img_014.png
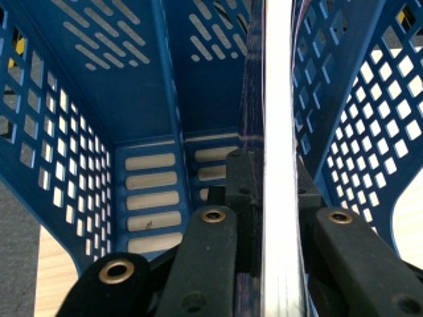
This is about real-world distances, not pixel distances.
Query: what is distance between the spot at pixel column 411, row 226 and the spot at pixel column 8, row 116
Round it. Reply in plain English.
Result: The direct distance between the spot at pixel column 411, row 226 and the spot at pixel column 8, row 116 works out to 0.40 metres.
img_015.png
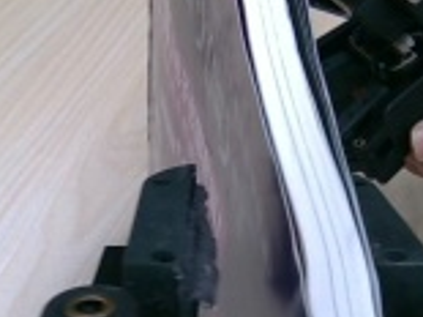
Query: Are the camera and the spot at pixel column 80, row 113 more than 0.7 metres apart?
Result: No.
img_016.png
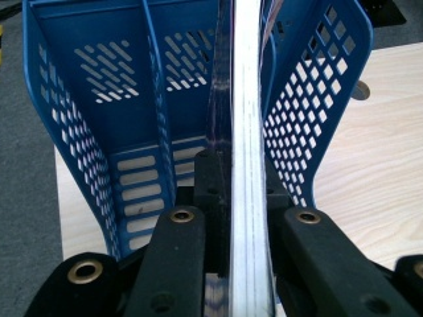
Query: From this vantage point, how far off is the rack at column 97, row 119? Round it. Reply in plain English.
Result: The estimated depth of the rack at column 97, row 119 from the camera is 0.35 metres.
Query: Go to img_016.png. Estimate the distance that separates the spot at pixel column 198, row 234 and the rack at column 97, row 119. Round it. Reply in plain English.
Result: From the spot at pixel column 198, row 234 to the rack at column 97, row 119 it is 0.32 metres.
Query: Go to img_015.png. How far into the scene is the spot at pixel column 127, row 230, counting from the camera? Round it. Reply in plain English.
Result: In camera coordinates, the spot at pixel column 127, row 230 has a depth of 0.37 metres.
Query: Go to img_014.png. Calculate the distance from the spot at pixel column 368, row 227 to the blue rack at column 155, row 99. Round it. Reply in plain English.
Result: Measured point to point, the spot at pixel column 368, row 227 and the blue rack at column 155, row 99 are 0.25 metres apart.
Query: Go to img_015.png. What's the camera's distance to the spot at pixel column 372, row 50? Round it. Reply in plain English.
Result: The distance between the camera and the spot at pixel column 372, row 50 comes out to 0.29 metres.
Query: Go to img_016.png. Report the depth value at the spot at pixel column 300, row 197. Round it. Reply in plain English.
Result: The distance between the camera and the spot at pixel column 300, row 197 comes out to 0.39 metres.
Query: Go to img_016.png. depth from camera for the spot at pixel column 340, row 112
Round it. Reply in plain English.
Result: The photo places the spot at pixel column 340, row 112 at a depth of 0.28 metres.
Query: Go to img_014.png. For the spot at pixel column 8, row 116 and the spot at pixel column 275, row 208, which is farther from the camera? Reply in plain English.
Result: Of the spot at pixel column 8, row 116 and the spot at pixel column 275, row 208, the one sitting further away is the spot at pixel column 8, row 116.
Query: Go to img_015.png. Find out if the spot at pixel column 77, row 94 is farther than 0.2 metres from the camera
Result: Yes.
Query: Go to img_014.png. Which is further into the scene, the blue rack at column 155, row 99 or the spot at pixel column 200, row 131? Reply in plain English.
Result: Of the two, the blue rack at column 155, row 99 and the spot at pixel column 200, row 131, the farther is the spot at pixel column 200, row 131.
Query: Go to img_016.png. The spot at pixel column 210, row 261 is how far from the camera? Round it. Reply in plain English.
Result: From the lens, the spot at pixel column 210, row 261 is about 0.08 metres away.
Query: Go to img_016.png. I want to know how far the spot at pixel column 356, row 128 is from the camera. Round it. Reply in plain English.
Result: The camera depth at the spot at pixel column 356, row 128 is 0.52 metres.
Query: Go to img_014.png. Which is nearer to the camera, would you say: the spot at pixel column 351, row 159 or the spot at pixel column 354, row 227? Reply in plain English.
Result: In the comparison between the spot at pixel column 351, row 159 and the spot at pixel column 354, row 227, the closer to the camera is the spot at pixel column 354, row 227.
